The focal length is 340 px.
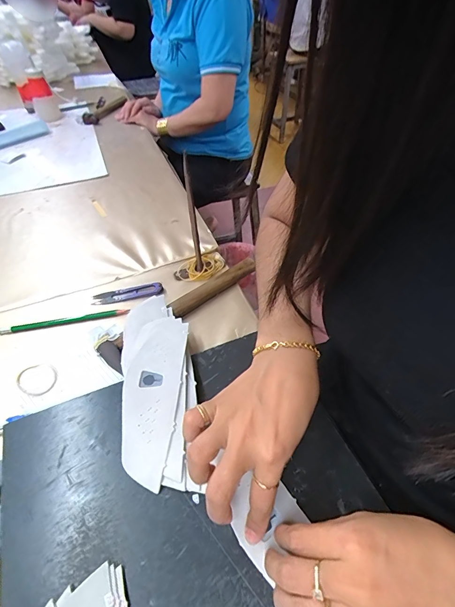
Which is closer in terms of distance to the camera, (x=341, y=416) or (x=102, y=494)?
(x=102, y=494)

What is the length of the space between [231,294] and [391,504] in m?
0.303

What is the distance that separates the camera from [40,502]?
29.3 centimetres

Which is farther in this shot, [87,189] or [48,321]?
[87,189]

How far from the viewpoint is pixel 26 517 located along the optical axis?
0.939ft

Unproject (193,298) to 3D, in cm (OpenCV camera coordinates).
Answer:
(-4.7, -0.7, 46.3)

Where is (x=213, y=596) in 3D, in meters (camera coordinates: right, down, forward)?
(-0.011, 0.216, 0.249)

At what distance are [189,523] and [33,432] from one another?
0.180m

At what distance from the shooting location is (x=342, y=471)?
0.303m

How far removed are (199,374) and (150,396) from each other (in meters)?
0.064

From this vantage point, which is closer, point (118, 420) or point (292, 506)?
point (292, 506)

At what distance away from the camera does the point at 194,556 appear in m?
0.265

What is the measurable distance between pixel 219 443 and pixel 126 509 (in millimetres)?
112

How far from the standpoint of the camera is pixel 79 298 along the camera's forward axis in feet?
1.628

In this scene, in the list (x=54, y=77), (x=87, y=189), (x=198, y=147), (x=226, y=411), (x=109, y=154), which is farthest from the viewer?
(x=54, y=77)

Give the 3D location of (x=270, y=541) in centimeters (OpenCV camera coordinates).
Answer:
(3.4, 18.8, 26.7)

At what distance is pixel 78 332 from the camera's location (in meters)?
0.441

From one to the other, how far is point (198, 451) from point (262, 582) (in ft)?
0.369

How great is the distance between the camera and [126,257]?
0.552 metres

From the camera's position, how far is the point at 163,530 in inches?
10.90

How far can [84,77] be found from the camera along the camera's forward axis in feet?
4.202

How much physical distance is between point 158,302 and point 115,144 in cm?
59.9

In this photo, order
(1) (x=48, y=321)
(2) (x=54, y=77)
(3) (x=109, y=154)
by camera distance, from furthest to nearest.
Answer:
1. (2) (x=54, y=77)
2. (3) (x=109, y=154)
3. (1) (x=48, y=321)
